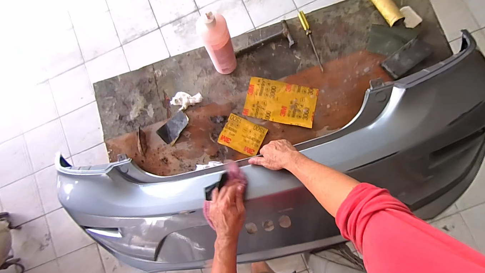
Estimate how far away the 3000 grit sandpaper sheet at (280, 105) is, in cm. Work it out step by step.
Opposite edges: (246, 95), (315, 109)
Actual size across the view ~ 23.6 cm
Apparent size = sqrt((315 - 246)**2 + (109 - 95)**2) = 70 px
Focal length ~ 210 px
Depth = focal length * actual size / apparent size = 210 * 23.6 / 70 = 70.8 cm
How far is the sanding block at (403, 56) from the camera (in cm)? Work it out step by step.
Opposite edges: (387, 72), (427, 42)
Actual size across the view ~ 15.2 cm
Apparent size = sqrt((427 - 387)**2 + (72 - 42)**2) = 50 px
Depth = focal length * actual size / apparent size = 210 * 15.2 / 50 = 63.8 cm
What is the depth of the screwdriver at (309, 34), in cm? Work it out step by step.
Opposite edges: (299, 11), (323, 69)
Actual size across the view ~ 21.4 cm
Apparent size = sqrt((323 - 299)**2 + (69 - 11)**2) = 63 px
Depth = focal length * actual size / apparent size = 210 * 21.4 / 63 = 71.3 cm
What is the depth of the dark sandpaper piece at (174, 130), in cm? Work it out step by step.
Opposite edges: (162, 139), (187, 116)
Actual size across the view ~ 12.0 cm
Apparent size = sqrt((187 - 162)**2 + (139 - 116)**2) = 34 px
Depth = focal length * actual size / apparent size = 210 * 12.0 / 34 = 74.1 cm
